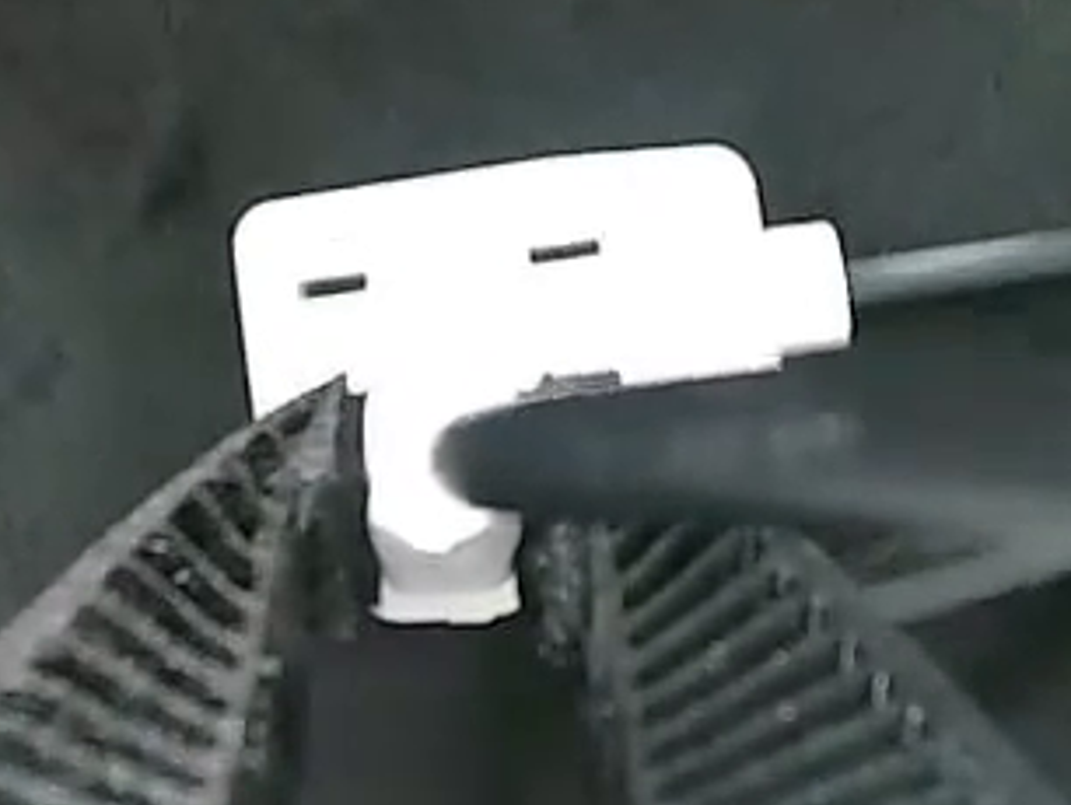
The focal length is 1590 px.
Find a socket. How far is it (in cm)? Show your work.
Location: (498, 281)
Edges: (365, 413), (849, 337)
Size in pixels = sqrt((849 - 365)^2 + (413 - 337)^2) = 490 px
Real size ≈ 4.2 cm
Depth = focal length * real size / size in pixels = 1590 * 4.2 / 490 = 13.6 cm
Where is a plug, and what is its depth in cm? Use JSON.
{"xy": [442, 558], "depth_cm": 12.1}
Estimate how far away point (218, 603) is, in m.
0.105
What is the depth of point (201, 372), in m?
0.165
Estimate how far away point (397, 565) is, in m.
0.124
